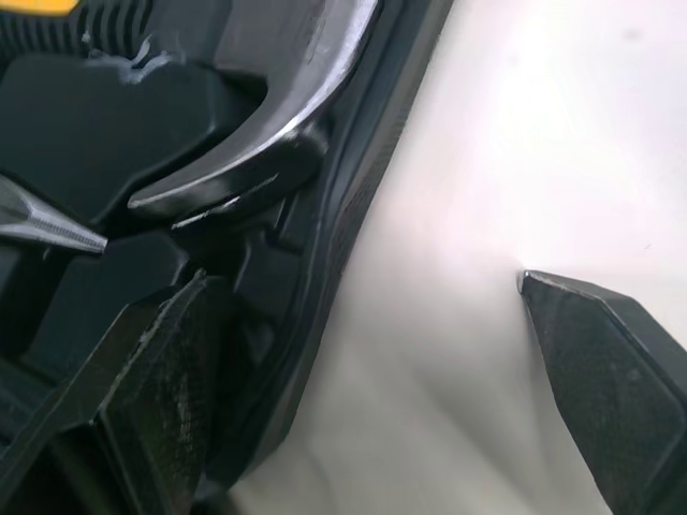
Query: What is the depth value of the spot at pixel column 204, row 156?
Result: Approximately 3.4 inches
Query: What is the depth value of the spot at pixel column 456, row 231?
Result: Approximately 4.2 inches
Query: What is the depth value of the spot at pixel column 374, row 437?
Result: Approximately 3.9 inches
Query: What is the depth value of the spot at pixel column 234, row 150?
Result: Approximately 3.2 inches
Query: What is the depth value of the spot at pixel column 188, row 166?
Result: Approximately 3.4 inches
